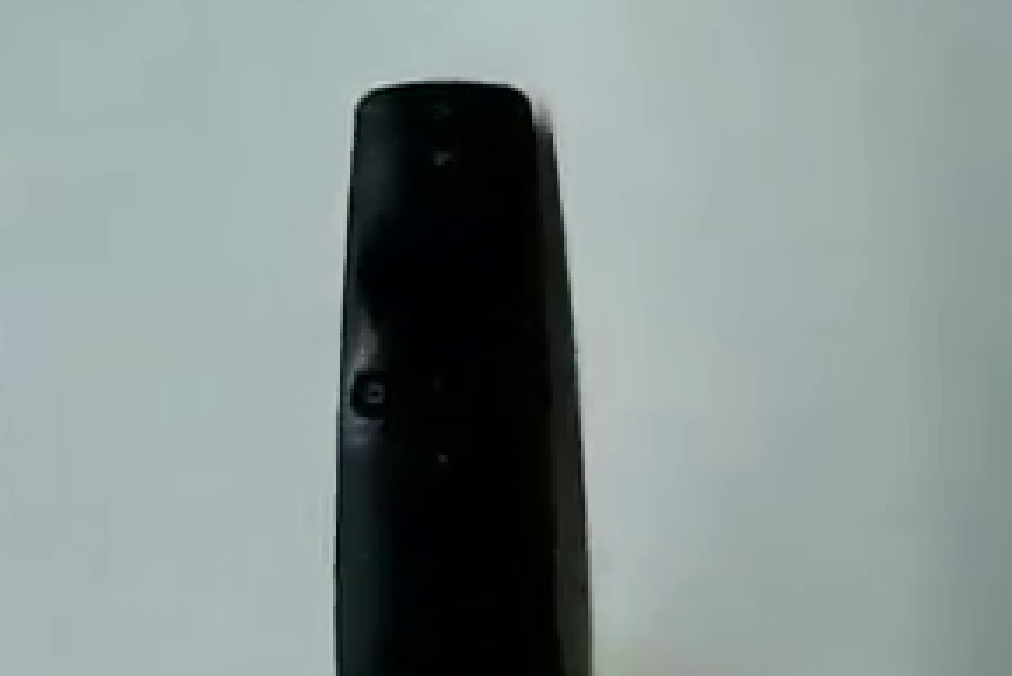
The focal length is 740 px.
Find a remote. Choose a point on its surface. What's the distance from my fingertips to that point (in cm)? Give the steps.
Where the fingertips would meet: at (441, 636), depth: about 12.4 cm
Remote: at (446, 457), depth: about 12.3 cm
Ahead = object depth - fingertip depth = 12.3 - 12.4 = -0.1 cm
Right of the fingertips: about 0.1 cm
Down from the fingertips: about -3.3 cm
Distance = sqrt(ahead^2 + right^2 + down^2) = sqrt((-0.1)^2 + 0.1^2 + (-3.3)^2) = 3.3 cm
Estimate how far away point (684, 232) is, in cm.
14.0
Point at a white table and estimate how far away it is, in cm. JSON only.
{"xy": [982, 159], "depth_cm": 11.6}
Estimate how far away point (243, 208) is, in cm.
19.3
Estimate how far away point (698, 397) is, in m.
0.13
